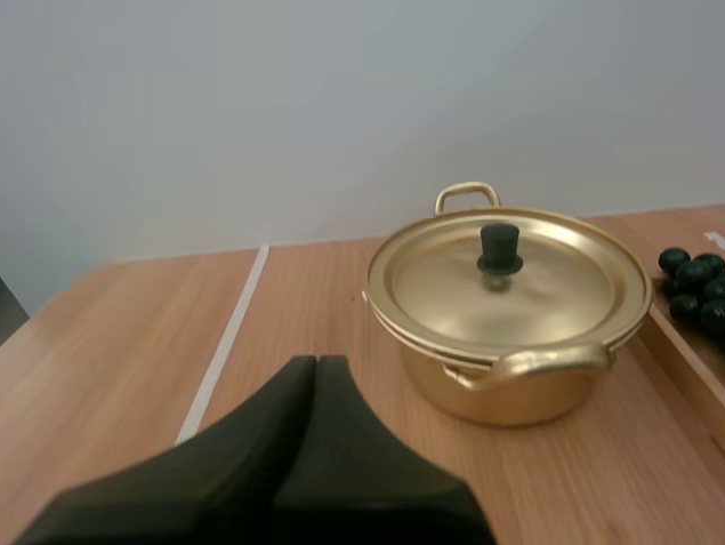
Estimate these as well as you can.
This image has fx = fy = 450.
From the lens, the gold pot located at (512,397) is about 23.5cm away.
As far as I can tell, the point at (202,342) is 37.6cm from the camera.
In camera coordinates, the point at (34,125) has a depth of 44.5cm.
Straight-line distance, the point at (368,330) to the gold pot located at (512,397): 14.9cm.
The Euclidean distance from the point at (34,125) to the point at (39,328) measures 20.3cm.
Comparing how far the point at (368,330) and the point at (582,407) are from the camera, the nearer is the point at (582,407).
